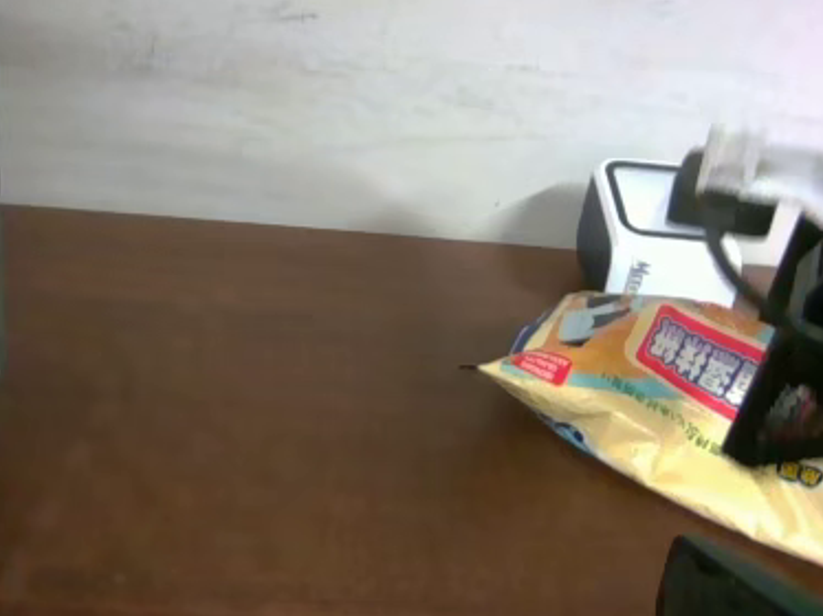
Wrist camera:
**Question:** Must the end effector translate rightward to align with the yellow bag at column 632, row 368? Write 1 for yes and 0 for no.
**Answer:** 1

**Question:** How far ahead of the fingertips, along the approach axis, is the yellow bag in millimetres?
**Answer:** 259 millimeters

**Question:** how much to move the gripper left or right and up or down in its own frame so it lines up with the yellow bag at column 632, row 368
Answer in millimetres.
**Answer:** 168 millimeters to the right and 113 millimeters down

